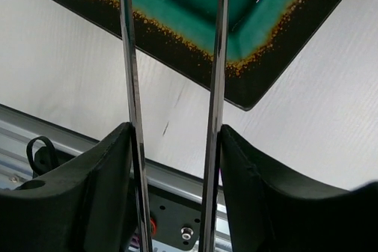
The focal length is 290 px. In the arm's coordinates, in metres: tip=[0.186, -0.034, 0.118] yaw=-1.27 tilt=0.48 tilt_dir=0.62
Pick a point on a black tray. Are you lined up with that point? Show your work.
Black tray: at (269, 72)
Spot straight below the gripper: (196, 74)
Offset right in the picture ≈ 0.056 m
Offset up in the picture ≈ 0.005 m
Picture right, in the arm's axes = (cos(yaw), sin(yaw)) = (cos(-1.27), sin(-1.27)) = (0.296, -0.955)
Picture up, in the arm's axes = (-sin(yaw), cos(yaw)) = (0.955, 0.296)
Move = offset right · picture right + offset up · picture up = 0.056 · (0.296, -0.955) + 0.005 · (0.955, 0.296) = (0.021, -0.052) m
Target = tip + move = (0.186, -0.034) + (0.021, -0.052) = (0.207, -0.086) m
Length of the move = √(0.021² + (-0.052)²) = 0.056 m
Lined up (within 0.02 m)? 0.056 ≥ 0.02, so no
